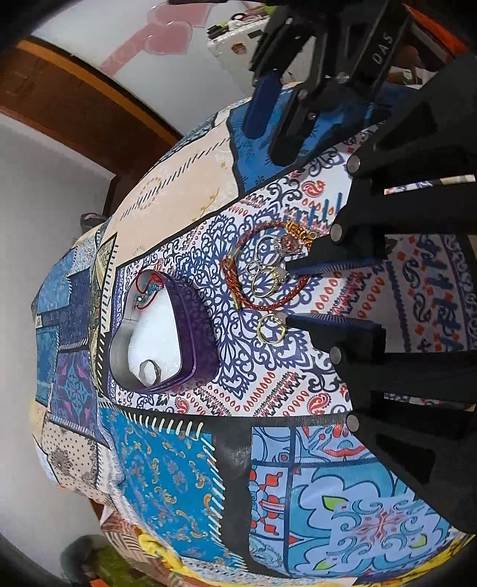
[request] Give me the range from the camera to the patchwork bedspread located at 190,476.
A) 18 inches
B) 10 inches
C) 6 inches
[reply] C
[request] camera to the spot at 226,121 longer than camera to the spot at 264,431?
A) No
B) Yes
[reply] B
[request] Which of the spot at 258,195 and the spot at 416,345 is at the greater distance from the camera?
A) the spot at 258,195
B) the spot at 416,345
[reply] A
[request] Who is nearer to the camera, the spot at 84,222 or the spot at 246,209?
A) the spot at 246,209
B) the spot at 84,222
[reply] A
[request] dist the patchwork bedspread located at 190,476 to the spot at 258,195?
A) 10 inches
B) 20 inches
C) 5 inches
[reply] A
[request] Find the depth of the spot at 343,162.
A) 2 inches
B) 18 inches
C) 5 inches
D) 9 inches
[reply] C
